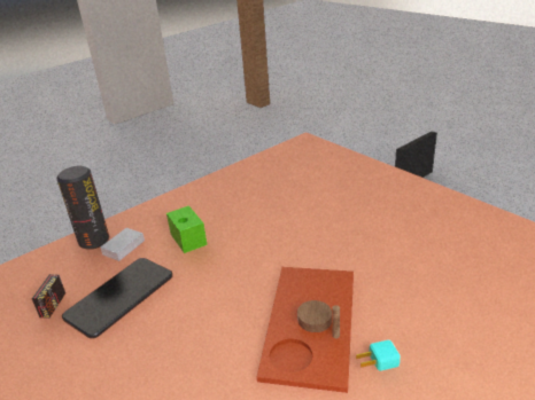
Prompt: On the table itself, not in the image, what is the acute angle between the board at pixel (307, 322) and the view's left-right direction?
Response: 80 degrees

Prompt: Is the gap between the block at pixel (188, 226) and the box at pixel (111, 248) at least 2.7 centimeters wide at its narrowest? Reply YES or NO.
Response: YES

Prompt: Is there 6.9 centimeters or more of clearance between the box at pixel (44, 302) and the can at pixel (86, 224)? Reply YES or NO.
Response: YES

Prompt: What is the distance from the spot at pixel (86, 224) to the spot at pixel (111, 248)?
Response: 5.6 centimeters

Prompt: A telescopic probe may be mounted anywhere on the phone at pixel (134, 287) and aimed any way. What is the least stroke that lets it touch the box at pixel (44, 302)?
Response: 1.9 centimeters

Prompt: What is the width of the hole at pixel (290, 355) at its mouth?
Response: 5.1 centimeters

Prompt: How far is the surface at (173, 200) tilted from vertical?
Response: 90 degrees

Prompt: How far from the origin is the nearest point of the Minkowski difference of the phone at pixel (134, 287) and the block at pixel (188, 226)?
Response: 4.7 centimeters

